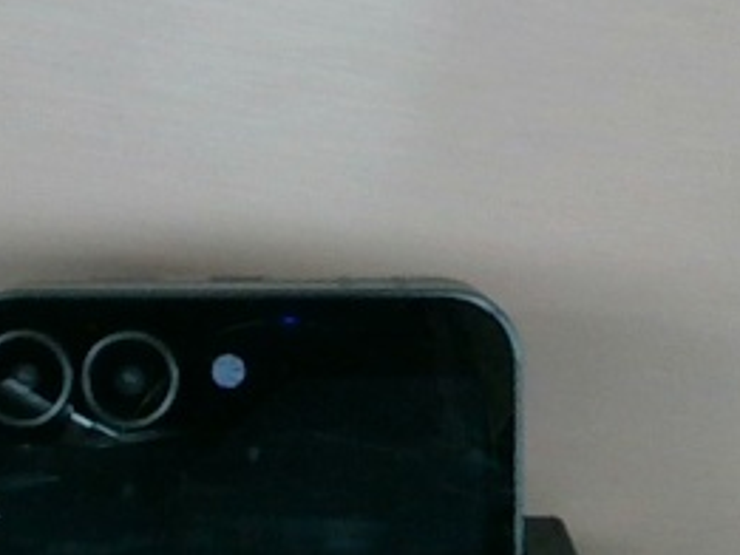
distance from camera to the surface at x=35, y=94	17.5 cm.
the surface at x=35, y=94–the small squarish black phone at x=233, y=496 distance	7.8 cm.
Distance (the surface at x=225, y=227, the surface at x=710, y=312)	8.5 cm.
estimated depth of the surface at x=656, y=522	19.8 cm.
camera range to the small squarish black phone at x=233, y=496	13.6 cm.
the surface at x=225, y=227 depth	18.2 cm.
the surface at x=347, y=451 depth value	13.6 cm.
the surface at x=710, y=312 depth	19.4 cm.
